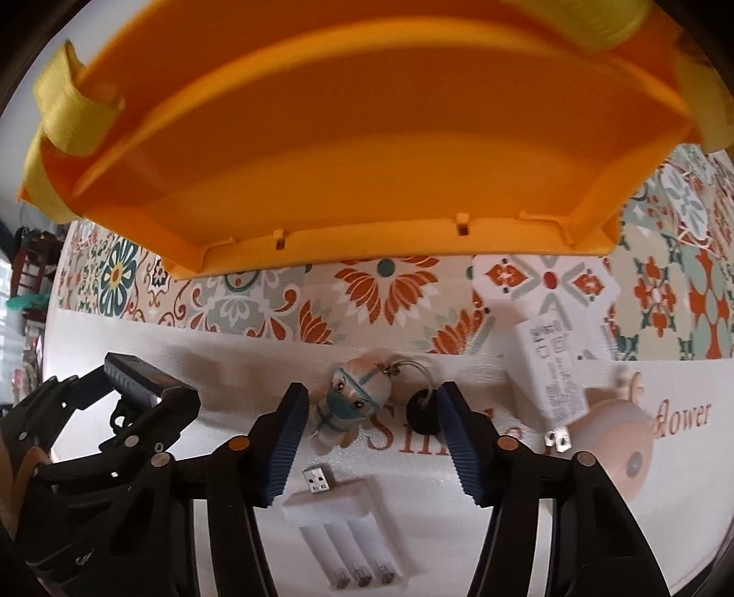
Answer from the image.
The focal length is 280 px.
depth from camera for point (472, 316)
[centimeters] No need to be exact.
14 cm
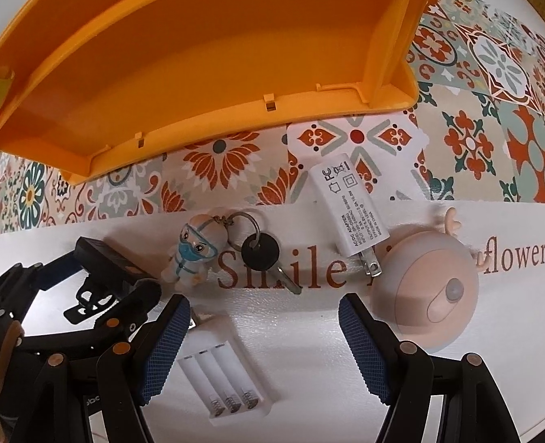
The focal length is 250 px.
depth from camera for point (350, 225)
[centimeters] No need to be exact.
11 cm
